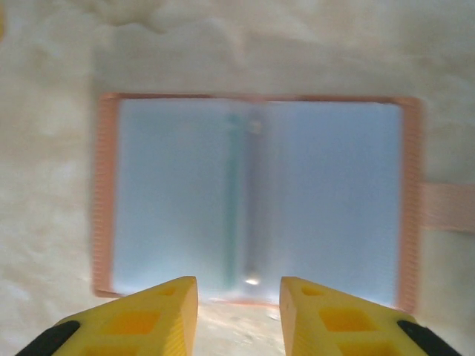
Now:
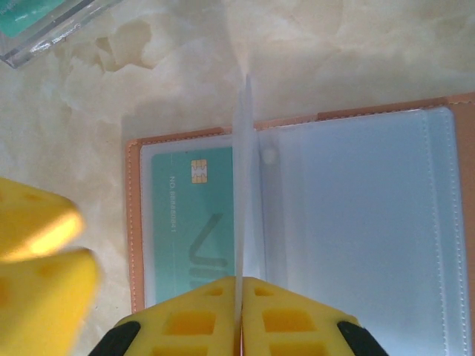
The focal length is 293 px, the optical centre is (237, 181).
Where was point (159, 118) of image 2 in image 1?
[163, 84]
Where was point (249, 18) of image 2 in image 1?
[270, 13]
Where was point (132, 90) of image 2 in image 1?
[134, 50]
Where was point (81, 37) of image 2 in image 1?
out of view
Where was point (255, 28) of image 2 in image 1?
[274, 23]
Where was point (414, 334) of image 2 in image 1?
[380, 292]
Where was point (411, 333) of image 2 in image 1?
[378, 291]
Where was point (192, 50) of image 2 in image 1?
[209, 27]
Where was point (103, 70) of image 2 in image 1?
[100, 21]
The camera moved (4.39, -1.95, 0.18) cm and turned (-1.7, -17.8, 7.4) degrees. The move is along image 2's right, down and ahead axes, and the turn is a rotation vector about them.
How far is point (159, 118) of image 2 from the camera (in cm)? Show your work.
Match in image 1: (163, 84)
Lens distortion: small
Without the rotation = (163, 84) rotated by (1.7, 17.8, -7.4) degrees = (243, 82)
Disparity in x = 243 - 159 = 84 px
Pixels from centre = 243 - 237 = 6 px
Depth = (focal length · move right - pixels from centre · move ahead) / disparity = (293 · 4.39 - 6 · 0.18) / 84 = (1286.27 - 1.08) / 84 = 1285.19 / 84 = 15.3 cm
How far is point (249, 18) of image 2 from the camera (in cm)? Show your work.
Match in image 1: (270, 13)
Lens distortion: small
Without the rotation = (270, 13) rotated by (1.7, 17.8, -7.4) degrees = (344, -22)
Disparity in x = 344 - 249 = 95 px
Pixels from centre = 344 - 237 = 107 px
Depth = (focal length · move right - pixels from centre · move ahead) / disparity = (293 · 4.39 - 107 · 0.18) / 95 = (1286.27 - 19.26) / 95 = 1267.01 / 95 = 13.3 cm
